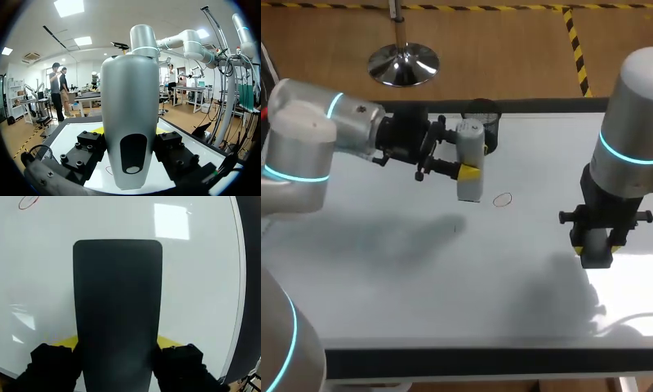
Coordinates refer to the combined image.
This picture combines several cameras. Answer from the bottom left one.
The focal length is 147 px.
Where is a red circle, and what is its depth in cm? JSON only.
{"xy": [28, 199], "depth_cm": 17.5}
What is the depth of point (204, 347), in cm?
17.3
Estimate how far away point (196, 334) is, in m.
0.173
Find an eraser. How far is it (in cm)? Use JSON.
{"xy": [117, 316], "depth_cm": 8.3}
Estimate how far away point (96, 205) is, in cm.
17.2
